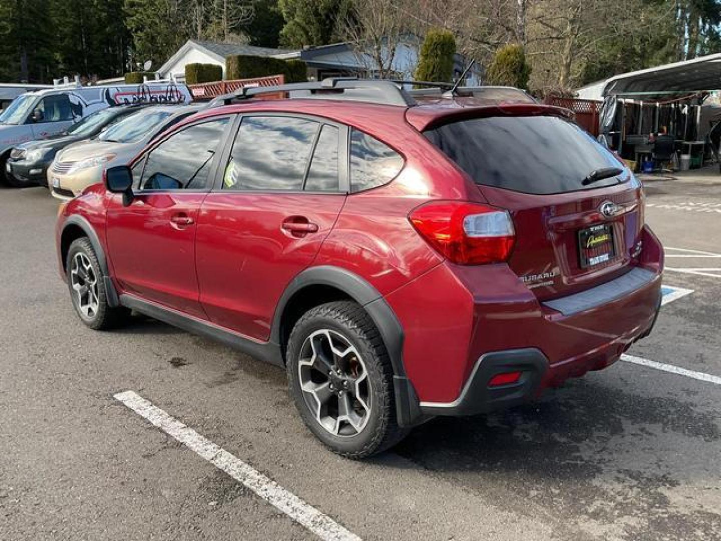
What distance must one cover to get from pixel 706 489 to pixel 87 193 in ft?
14.3

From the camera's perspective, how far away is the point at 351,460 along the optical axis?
10.5 feet

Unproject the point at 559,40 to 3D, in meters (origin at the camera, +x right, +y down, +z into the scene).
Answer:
(8.56, -9.90, 28.44)

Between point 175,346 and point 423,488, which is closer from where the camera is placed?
point 423,488

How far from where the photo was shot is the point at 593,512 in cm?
275

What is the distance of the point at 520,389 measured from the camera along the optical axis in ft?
9.07

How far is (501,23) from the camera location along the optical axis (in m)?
24.4

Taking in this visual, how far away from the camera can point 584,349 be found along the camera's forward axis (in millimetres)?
2945

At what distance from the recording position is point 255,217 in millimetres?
3408

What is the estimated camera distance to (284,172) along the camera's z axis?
11.3 ft

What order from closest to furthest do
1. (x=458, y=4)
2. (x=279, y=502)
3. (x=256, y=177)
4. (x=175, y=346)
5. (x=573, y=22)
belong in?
(x=279, y=502) < (x=256, y=177) < (x=175, y=346) < (x=458, y=4) < (x=573, y=22)

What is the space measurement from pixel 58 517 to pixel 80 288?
271cm

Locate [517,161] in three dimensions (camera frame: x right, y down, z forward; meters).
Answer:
(0.71, -0.50, 3.00)

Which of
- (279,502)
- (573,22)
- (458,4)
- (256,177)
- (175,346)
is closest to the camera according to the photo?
(279,502)

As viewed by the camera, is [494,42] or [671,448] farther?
[494,42]

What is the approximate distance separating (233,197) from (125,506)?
64.7 inches

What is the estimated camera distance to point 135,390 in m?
3.98

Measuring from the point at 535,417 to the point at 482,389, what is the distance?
3.63 feet

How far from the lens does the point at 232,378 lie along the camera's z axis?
4160 mm

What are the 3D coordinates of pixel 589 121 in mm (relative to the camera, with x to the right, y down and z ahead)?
(6553, -4261, 18906)

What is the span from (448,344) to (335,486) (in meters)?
0.86

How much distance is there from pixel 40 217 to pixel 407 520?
9.81 m
